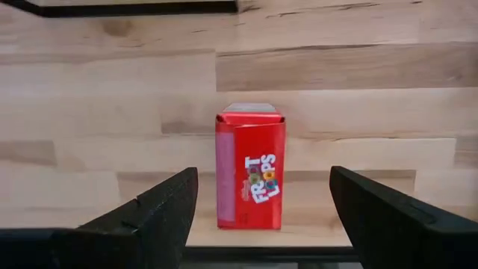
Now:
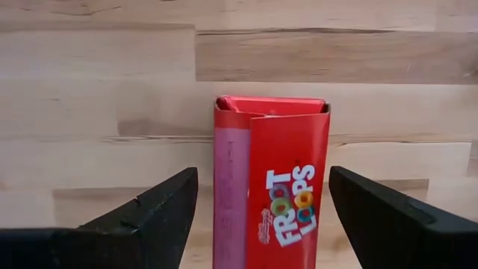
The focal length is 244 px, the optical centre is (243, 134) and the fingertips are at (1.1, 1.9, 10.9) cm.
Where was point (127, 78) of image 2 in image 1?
[167, 91]
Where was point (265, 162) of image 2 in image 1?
[244, 152]
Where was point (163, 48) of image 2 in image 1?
[192, 68]
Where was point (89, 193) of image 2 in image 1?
[141, 175]
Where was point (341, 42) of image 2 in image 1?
[334, 56]
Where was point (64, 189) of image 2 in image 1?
[124, 172]
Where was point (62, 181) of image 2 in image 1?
[122, 166]
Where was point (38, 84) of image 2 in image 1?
[105, 97]
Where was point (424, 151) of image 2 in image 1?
[412, 145]
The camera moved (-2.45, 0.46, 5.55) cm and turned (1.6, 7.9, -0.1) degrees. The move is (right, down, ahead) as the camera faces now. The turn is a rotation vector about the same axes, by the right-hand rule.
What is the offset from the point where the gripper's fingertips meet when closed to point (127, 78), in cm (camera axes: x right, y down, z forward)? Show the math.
Match in image 1: (167, 91)
Lens distortion: small
With the camera's turn undone = (167, 91) rotated by (-1.6, -7.9, 0.1) degrees = (129, 96)
Shift in y = 96 − 78 = 18 px
Pixels from centre = 96 − 134 = -38 px
Depth = (focal length × move down − pixels from centre × move ahead) ÷ shift = (244 × 0.46 − (-38) × 5.55) ÷ 18 = (112.24 − (-210.9)) ÷ 18 = 323.14 ÷ 18 = 18.0 cm
Right of the camera = (x − centre x) × depth ÷ focal length = (127 − 243) × 18.0 ÷ 244 = -8.6 cm
Down from the camera = (y − centre y) × depth ÷ focal length = (78 − 134) × 18.0 ÷ 244 = -4.1 cm
From the fingertips = (right, down, depth) − fingertips = (-8.6, -4.1, 18.0) − (1.1, 1.9, 10.9) = (-9.7, -6.0, 7.1) cm
Is that point where the fingertips would close? no
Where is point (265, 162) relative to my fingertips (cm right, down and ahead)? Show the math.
Match in image 1: (244, 152)
Lens distortion: small
With the camera's turn undone = (244, 152) rotated by (-1.6, -7.9, 0.1) degrees = (210, 159)
Shift in x = 210 − 265 = -55 px
Pixels from centre = 210 − 243 = -33 px
Depth = (focal length × move right − pixels from centre × move ahead) ÷ shift = (244 × (-2.45) − (-33) × 5.55) ÷ (-55) = (-597.8 − (-183.15)) ÷ (-55) = -414.65 ÷ (-55) = 7.5 cm
Right of the camera = (x − centre x) × depth ÷ focal length = (265 − 243) × 7.5 ÷ 244 = 0.7 cm
Down from the camera = (y − centre y) × depth ÷ focal length = (162 − 134) × 7.5 ÷ 244 = 0.9 cm
From the fingertips = (right, down, depth) − fingertips = (0.7, 0.9, 7.5) − (1.1, 1.9, 10.9) = (-0.4, -1.0, -3.4) cm
Is that point where the fingertips would close? no
